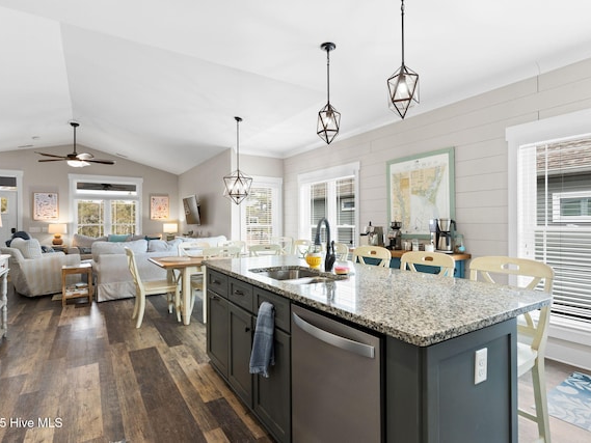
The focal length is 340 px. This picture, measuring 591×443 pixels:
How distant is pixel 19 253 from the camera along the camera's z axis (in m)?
5.37

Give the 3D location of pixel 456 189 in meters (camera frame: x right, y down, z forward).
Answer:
(1.83, -0.36, 3.79)

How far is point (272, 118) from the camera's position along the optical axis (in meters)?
5.15

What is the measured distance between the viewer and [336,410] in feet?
4.61

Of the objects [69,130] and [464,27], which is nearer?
[464,27]

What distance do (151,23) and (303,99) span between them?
202cm

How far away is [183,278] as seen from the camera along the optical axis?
4129 millimetres

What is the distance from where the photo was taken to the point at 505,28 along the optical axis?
2.59 metres

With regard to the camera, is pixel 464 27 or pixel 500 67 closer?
pixel 464 27

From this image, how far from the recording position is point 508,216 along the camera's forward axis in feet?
10.9

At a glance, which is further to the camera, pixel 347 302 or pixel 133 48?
pixel 133 48

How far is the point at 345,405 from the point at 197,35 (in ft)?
9.88

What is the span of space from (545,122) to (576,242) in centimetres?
111

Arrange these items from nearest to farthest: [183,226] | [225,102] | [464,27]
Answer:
[464,27]
[225,102]
[183,226]

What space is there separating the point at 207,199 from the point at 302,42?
5.73m

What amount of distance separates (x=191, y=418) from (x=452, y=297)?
179 centimetres

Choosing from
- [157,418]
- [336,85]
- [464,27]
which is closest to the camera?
[157,418]

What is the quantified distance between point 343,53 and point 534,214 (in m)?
2.37

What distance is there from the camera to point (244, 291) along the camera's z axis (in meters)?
2.20

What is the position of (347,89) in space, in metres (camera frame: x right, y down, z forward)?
(0.60, -1.52, 3.88)

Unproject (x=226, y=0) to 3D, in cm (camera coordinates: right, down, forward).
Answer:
(-49, -159, 244)

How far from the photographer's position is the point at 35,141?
27.5 feet

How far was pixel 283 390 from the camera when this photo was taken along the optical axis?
1796 mm
